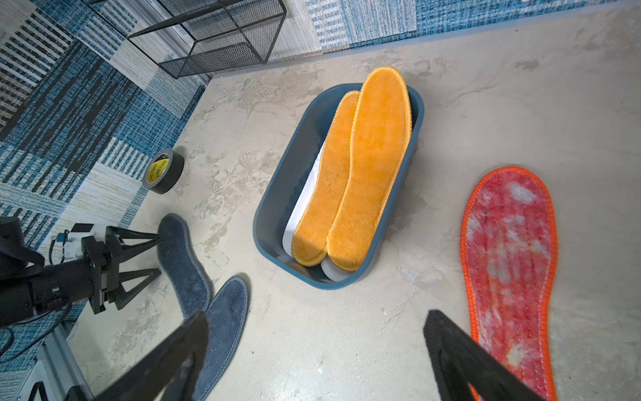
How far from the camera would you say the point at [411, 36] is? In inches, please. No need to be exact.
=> 16 in
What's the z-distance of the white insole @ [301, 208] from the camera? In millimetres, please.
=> 332 mm
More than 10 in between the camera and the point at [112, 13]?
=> yep
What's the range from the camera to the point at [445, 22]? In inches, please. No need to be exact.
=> 15 in
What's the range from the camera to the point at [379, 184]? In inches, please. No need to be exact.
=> 11 in
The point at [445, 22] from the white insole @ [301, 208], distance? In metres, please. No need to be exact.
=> 0.38 m
